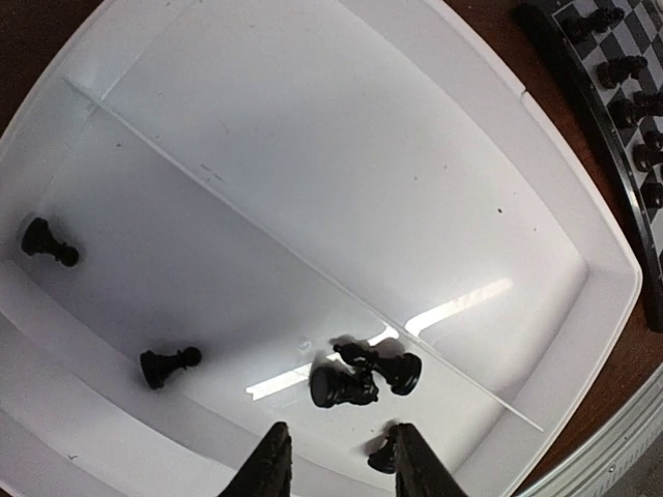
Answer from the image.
[request] Verify: TCP axis passes within 3.4 centimetres of the black pawn near <157, 367>. Format: JSON
[reply] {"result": false}
[request] Based on this wrist cam shot, is the white partitioned tray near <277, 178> left of where the TCP is now? Format: JSON
[reply] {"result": true}
[request] Vertically, in the gripper's view, how far is the white partitioned tray from the jaws' center line, in cm? Format: JSON Positive means down.
[reply] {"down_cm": -6.1}
[request] Where along the depth axis is the white partitioned tray, counting from the camera, in cm? Format: JSON
[reply] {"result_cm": 13.1}
[request] Along the approach direction, how far is the small square black-and-grey checkered chessboard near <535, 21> past the fingertips, in cm? Format: JSON
[reply] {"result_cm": 12.3}
